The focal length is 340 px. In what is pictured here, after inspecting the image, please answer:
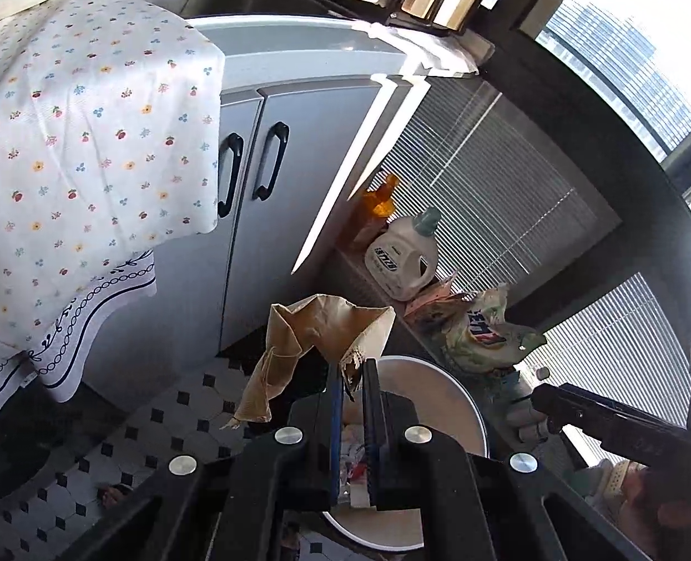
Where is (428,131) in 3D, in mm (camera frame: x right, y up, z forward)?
(185, 332, 694)

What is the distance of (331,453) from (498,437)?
0.90m

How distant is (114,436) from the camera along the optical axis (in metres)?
0.73

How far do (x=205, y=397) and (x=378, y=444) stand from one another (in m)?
0.98

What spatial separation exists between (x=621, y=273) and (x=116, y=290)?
842 millimetres

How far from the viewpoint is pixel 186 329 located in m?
0.62

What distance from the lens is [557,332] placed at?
68.5cm

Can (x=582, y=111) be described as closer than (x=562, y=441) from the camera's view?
Yes

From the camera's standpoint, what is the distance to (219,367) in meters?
0.97

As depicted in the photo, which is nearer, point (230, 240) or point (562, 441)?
point (230, 240)

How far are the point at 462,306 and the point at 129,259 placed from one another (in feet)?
2.20

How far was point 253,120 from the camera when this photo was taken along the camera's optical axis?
31.8cm

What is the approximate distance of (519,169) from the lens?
23.61 inches

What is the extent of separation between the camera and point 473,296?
0.75 m

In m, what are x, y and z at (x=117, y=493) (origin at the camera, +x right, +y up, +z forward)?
(-0.622, -0.578, 0.636)

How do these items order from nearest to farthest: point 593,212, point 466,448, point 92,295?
point 92,295
point 466,448
point 593,212

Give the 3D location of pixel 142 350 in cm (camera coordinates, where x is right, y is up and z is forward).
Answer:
(-37.3, -12.7, 53.8)

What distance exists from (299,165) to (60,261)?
332 millimetres

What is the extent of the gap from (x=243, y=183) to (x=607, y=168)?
1.993ft

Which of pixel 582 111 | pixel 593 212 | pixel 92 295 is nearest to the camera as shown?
pixel 92 295

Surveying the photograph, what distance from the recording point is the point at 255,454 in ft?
0.22

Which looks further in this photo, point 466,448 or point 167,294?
point 167,294

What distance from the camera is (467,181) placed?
27.29 inches
